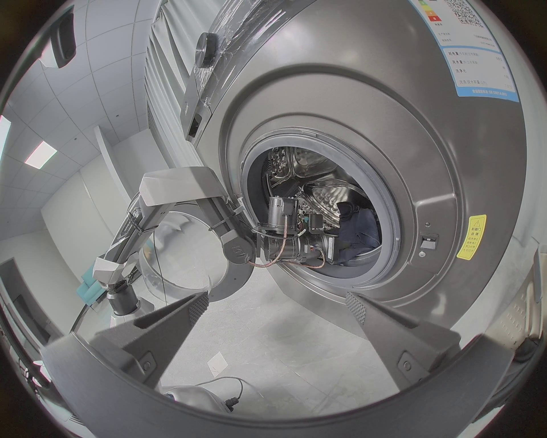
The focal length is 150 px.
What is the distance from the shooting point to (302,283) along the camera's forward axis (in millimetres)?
408

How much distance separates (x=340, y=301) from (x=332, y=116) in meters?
0.375

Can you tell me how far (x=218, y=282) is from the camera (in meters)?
0.462

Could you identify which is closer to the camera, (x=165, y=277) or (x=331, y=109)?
(x=331, y=109)

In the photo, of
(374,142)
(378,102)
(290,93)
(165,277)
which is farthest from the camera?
(165,277)

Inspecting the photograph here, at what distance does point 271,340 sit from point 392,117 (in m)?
0.716

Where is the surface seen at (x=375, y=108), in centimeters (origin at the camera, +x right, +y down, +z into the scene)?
(8.4, -9.2, 9.0)

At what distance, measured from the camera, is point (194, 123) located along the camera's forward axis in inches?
11.23

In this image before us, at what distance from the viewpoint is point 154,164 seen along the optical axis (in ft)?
9.157

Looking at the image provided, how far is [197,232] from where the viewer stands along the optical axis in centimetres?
38.4

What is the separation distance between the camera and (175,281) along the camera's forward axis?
17.56 inches

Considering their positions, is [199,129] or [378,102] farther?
[199,129]

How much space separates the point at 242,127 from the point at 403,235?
0.274m

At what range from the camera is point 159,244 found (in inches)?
14.95

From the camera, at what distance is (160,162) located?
2.891m

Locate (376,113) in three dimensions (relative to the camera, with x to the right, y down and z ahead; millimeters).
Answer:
(86, -89, 93)

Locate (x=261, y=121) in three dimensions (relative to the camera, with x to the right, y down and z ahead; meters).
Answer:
(-0.018, -0.138, 0.187)

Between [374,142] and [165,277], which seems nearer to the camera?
[374,142]

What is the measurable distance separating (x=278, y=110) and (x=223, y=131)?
137 mm

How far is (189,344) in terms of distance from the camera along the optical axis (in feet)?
1.892

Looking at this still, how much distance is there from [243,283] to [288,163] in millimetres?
483

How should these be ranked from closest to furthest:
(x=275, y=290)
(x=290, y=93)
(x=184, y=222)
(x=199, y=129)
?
(x=290, y=93) → (x=199, y=129) → (x=184, y=222) → (x=275, y=290)

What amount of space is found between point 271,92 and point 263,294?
2.659 ft
